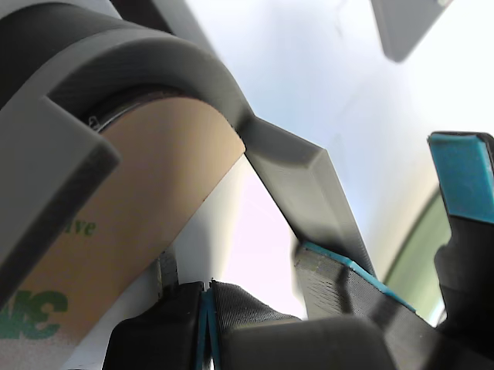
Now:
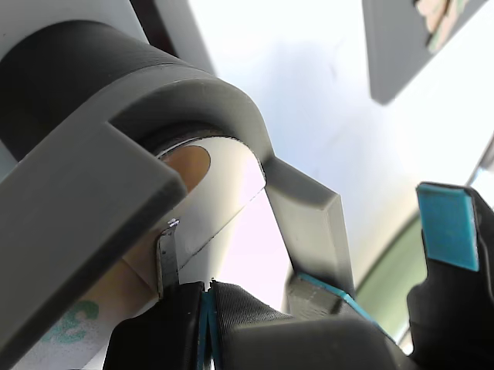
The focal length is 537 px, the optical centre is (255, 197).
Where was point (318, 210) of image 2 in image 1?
[303, 169]
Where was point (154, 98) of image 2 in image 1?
[95, 64]
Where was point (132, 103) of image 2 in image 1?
[70, 73]
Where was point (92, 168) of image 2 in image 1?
[25, 146]
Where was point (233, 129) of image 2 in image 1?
[196, 90]
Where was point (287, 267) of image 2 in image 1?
[290, 237]
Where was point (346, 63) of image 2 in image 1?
[352, 22]
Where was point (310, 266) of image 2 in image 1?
[313, 233]
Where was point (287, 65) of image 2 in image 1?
[287, 29]
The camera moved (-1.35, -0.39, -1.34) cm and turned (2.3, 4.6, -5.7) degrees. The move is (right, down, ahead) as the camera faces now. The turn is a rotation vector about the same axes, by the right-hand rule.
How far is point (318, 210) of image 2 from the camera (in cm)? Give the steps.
In image 1: (303, 169)
Lens distortion: small
Corrected for the turn = (303, 169) rotated by (-2.3, -4.6, 5.7) degrees = (261, 193)
Shift in x = 261 - 318 = -57 px
Pixels from centre = 261 - 255 = 6 px
Depth = (focal length * move right - pixels from centre * move ahead) / shift = (537 * (-1.35) - 6 * (-1.34)) / (-57) = (-724.95 - (-8.04)) / (-57) = -716.91 / (-57) = 12.6 cm
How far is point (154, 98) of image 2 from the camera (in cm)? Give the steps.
In image 1: (95, 64)
Lens distortion: too large to triangulate
Estimated depth ≈ 9.9 cm
